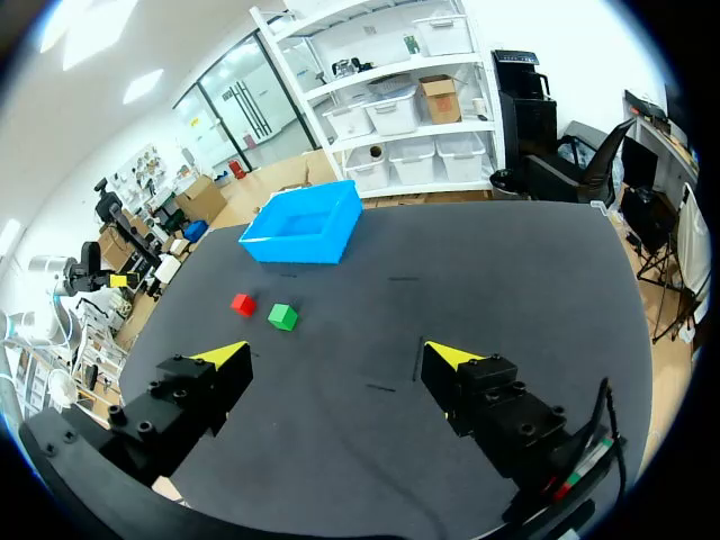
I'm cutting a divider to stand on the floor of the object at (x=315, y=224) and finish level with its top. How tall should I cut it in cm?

7

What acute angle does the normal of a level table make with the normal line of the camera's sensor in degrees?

45

